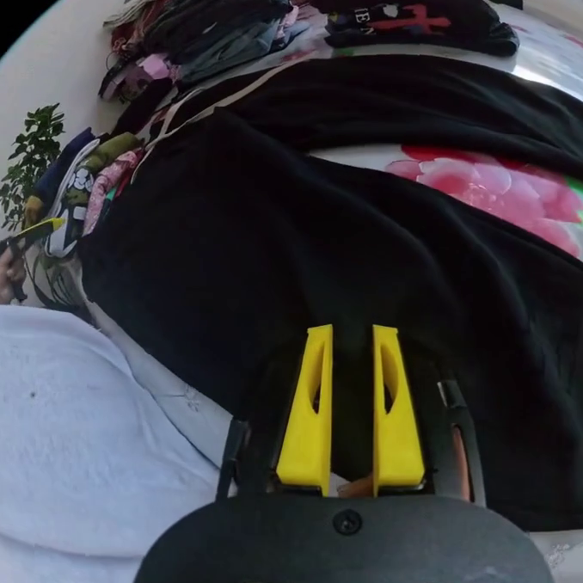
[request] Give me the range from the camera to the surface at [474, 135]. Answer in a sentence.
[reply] Looking through the camera, the surface at [474, 135] is about 179 mm away.
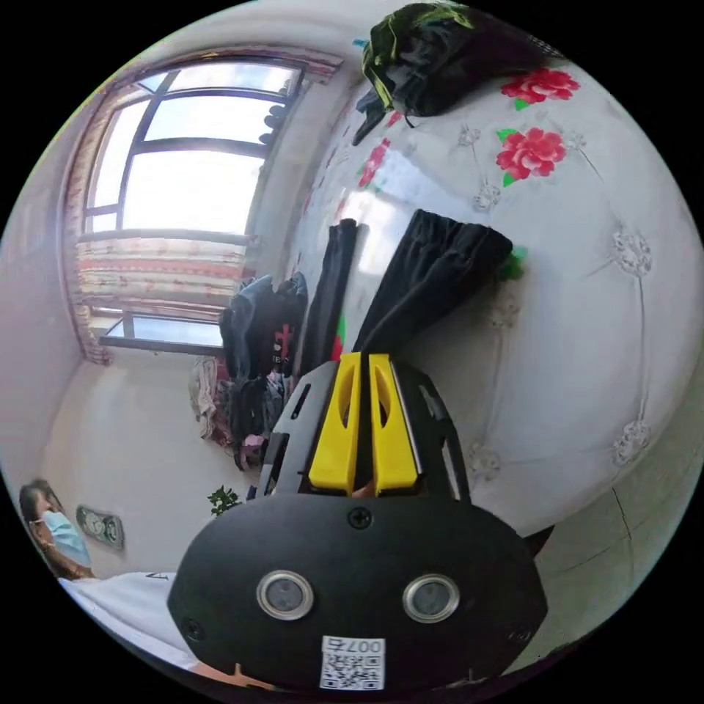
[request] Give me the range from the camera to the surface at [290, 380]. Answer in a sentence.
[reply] Looking through the camera, the surface at [290, 380] is about 1026 mm away.
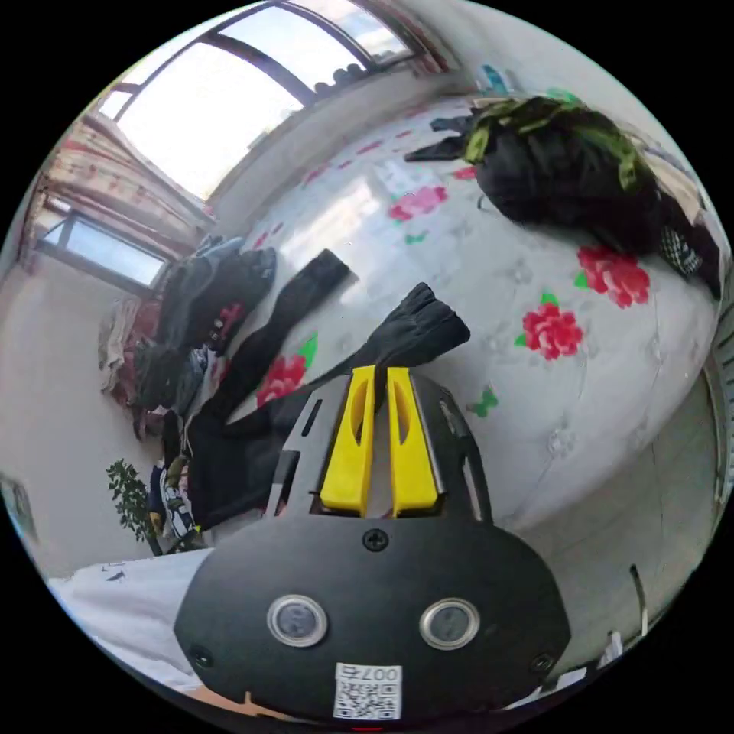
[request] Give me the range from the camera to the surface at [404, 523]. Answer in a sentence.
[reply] Looking through the camera, the surface at [404, 523] is about 48 mm away.
